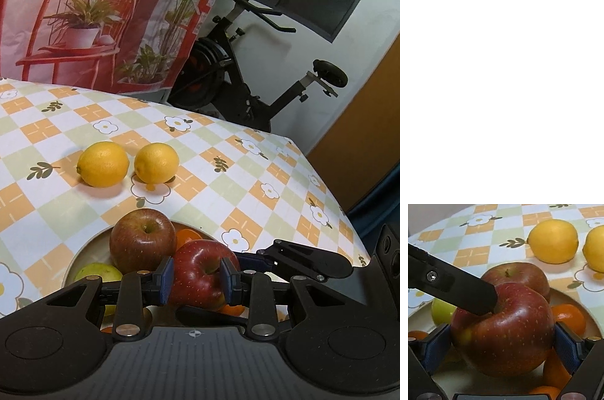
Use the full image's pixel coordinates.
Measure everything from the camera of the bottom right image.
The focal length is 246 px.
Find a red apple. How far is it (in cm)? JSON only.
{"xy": [506, 332], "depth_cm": 11.9}
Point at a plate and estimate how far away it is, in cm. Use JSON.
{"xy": [592, 319], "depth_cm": 18.4}
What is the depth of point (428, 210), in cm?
129.0
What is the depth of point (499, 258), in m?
0.35
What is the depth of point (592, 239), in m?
0.26
